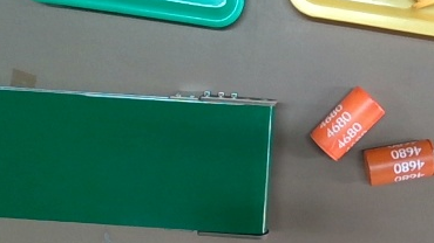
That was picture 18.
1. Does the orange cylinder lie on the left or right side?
right
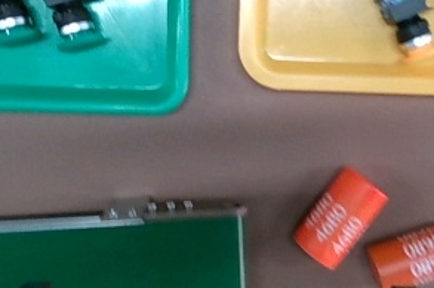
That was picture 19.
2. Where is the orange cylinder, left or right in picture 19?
right
